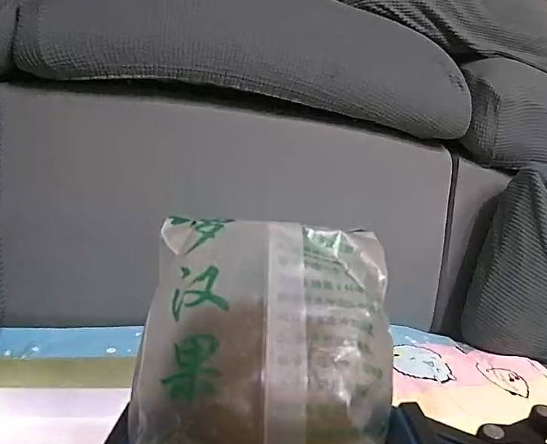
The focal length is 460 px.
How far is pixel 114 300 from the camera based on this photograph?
57.4 centimetres

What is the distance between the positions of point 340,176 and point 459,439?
1.887ft

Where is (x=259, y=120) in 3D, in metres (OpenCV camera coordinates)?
(-0.019, -0.140, 0.622)

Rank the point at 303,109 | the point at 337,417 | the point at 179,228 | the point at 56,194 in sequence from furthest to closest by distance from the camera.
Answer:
the point at 303,109
the point at 56,194
the point at 179,228
the point at 337,417

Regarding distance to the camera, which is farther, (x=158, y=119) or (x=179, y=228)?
(x=158, y=119)

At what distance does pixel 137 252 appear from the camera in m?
0.58

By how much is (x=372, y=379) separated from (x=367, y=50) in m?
0.60

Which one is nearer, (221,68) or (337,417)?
(337,417)

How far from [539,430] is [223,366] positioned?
105 millimetres

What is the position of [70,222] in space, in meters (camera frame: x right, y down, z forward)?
(-0.255, -0.006, 0.546)

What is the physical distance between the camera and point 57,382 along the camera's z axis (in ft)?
1.17

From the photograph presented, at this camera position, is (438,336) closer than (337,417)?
No

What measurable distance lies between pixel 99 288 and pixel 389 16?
0.59m

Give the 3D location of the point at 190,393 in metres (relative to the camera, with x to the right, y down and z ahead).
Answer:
(-0.017, 0.035, 0.089)

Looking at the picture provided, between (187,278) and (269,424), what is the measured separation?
3.7 centimetres

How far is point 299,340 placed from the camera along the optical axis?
93 millimetres

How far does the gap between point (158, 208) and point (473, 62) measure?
0.59 m

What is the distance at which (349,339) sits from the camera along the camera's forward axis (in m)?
0.10

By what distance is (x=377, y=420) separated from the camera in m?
0.10

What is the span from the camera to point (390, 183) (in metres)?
0.70

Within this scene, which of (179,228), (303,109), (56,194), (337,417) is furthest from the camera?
(303,109)

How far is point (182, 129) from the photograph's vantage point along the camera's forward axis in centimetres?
58.9

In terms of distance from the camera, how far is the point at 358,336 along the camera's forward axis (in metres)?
0.10
